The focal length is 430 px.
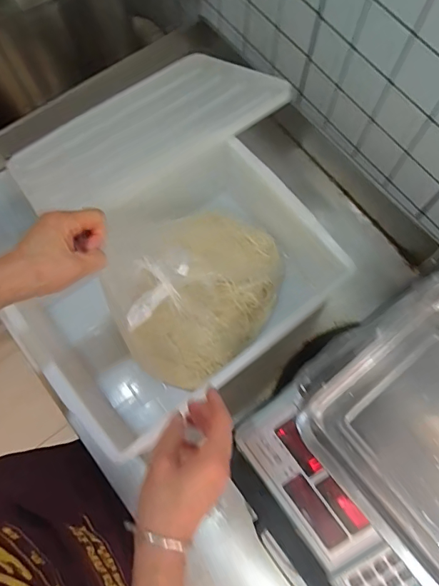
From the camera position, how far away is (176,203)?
626 mm

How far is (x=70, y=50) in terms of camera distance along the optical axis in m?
0.918

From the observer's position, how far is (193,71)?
2.584ft

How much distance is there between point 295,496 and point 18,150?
71.5cm

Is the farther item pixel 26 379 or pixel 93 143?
pixel 26 379

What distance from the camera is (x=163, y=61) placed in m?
0.812

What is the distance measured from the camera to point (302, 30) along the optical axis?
86.0cm

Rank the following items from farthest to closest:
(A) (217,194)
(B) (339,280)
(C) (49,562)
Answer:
(A) (217,194) > (B) (339,280) > (C) (49,562)

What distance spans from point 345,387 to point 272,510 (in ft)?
0.679

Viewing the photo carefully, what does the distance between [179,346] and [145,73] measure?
53.3 centimetres

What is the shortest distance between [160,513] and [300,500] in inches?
7.93

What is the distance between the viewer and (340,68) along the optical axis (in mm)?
831

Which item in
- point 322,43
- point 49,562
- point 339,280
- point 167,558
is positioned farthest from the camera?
point 322,43

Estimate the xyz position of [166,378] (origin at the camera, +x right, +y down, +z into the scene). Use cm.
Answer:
(-7.8, 12.8, 64.0)

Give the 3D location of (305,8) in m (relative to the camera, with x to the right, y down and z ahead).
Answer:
(0.168, -0.555, 0.827)

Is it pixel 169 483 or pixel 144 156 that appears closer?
pixel 169 483

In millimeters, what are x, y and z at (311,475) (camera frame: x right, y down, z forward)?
(106, 209, 488)

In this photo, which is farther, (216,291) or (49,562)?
(216,291)

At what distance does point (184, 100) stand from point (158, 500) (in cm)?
62.8

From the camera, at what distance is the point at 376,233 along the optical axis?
75.1cm

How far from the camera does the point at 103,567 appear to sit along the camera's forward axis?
0.495m

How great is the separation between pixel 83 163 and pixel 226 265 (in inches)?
11.68

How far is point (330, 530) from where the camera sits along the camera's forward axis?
0.481m
